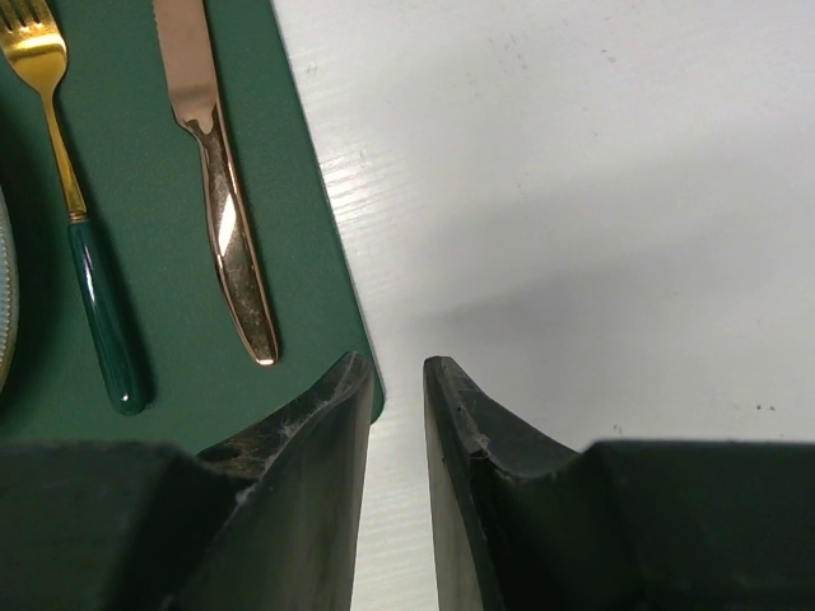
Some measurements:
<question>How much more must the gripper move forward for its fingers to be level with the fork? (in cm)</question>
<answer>Approximately 11.3 cm.</answer>
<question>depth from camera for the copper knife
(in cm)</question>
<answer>Approximately 18.7 cm.</answer>
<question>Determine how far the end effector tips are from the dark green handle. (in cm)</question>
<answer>Approximately 12.5 cm.</answer>
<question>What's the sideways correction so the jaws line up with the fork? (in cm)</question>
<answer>13.9 cm to the left.</answer>
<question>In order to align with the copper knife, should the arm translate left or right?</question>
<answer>Left.</answer>
